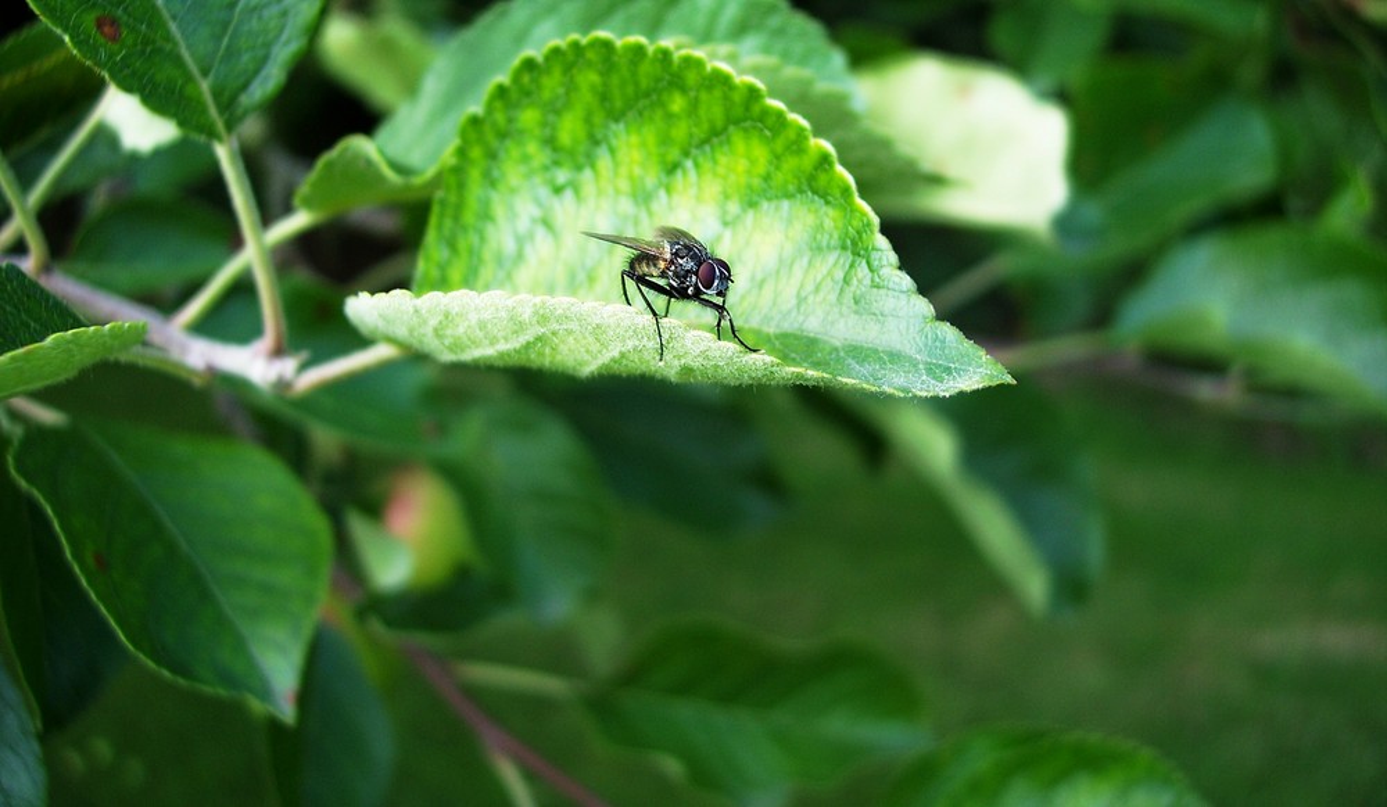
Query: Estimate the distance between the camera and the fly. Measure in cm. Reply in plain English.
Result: The fly sits 8.5 cm from the camera.
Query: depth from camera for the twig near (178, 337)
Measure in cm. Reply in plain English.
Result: Seen from the camera, the twig near (178, 337) lies at a depth of 9.0 cm.
